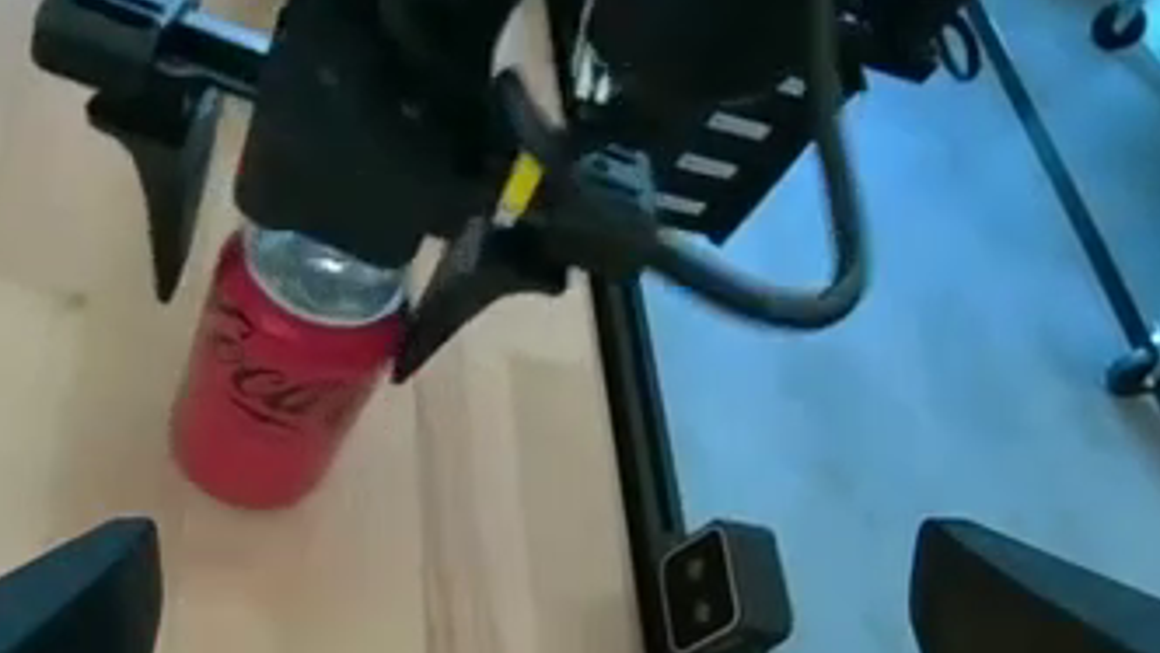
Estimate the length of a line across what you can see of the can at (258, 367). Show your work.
True size ~ 6.1 cm
Edges: (193, 345), (365, 403)
Size in the image = sqrt((365 - 193)**2 + (403 - 345)**2) = 182 px
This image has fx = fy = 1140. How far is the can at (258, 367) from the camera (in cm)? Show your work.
Distance from the camera = focal length * true size / size in the image = 1140 * 6.1 / 182 = 38.2 cm
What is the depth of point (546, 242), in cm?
32.6
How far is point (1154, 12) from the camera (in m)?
2.88
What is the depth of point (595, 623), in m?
0.46
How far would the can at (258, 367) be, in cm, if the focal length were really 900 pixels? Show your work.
Distance from the camera = focal length * true size / size in the image = 900 * 6.1 / 182 = 30.2 cm
